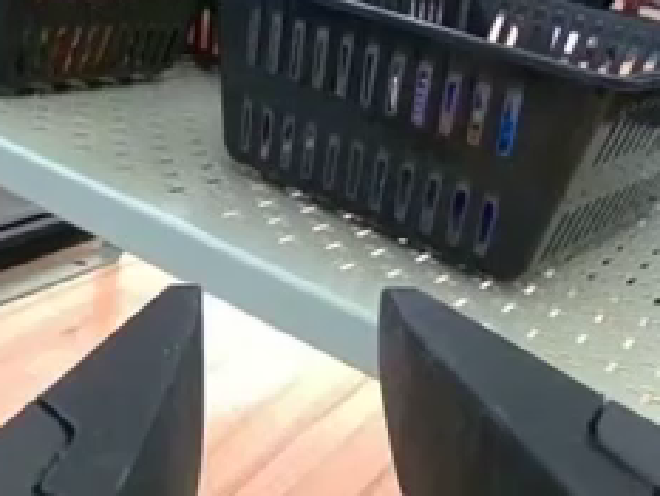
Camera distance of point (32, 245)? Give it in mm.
492 millimetres
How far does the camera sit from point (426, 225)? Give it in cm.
21.7 centimetres
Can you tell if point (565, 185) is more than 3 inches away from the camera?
Yes
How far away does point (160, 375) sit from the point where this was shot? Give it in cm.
8.1 centimetres
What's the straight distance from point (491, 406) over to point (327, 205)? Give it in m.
0.160 metres
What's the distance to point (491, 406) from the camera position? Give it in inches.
3.0 inches
